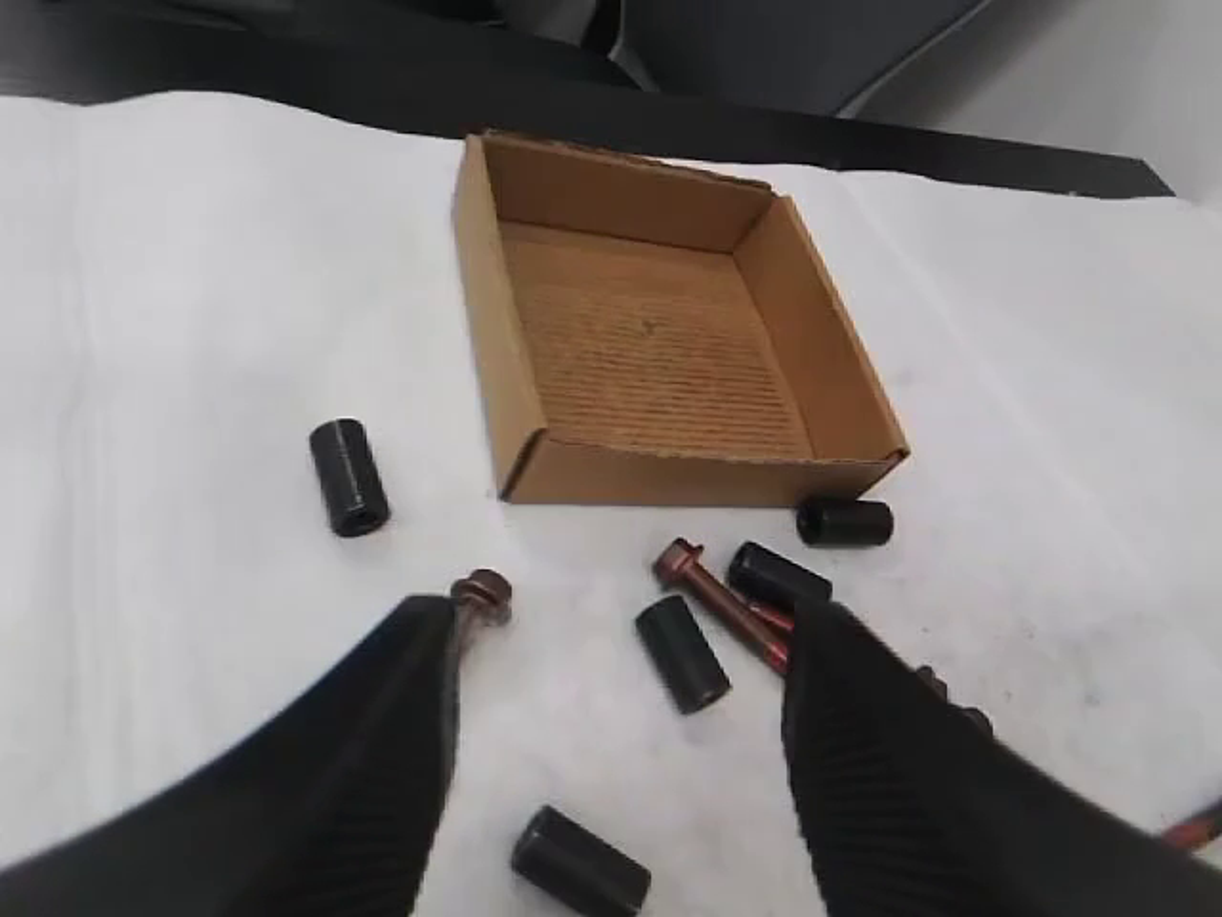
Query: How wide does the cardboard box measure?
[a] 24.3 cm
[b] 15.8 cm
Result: [b]
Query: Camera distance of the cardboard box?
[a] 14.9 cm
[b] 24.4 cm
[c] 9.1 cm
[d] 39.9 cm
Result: [d]
